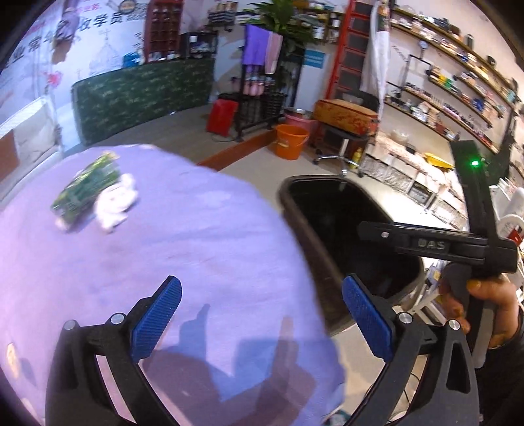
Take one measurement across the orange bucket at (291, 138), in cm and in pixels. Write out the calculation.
Real size ≈ 23.4 cm
Edges: (276, 140), (303, 145)
Size in the image = √((303 - 276)² + (145 - 140)²) = 27 px
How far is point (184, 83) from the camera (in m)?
1.97
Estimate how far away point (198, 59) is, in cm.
190.3
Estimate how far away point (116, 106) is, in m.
1.42
